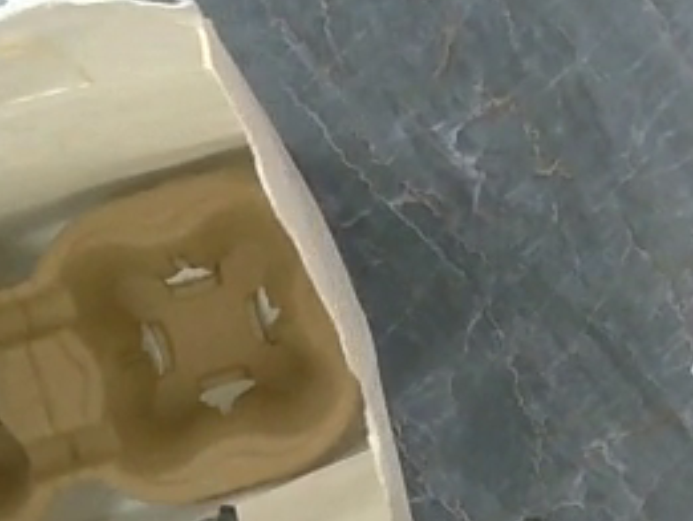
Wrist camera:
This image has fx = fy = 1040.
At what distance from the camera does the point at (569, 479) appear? It's 40.4 cm away.
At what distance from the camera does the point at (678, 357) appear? It's 40.4 cm away.
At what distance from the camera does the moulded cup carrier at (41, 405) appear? It's 36.5 cm away.
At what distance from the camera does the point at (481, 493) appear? It's 40.4 cm away.
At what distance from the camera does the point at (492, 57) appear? It's 40.0 cm away.
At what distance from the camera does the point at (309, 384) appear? It's 36.0 cm away.
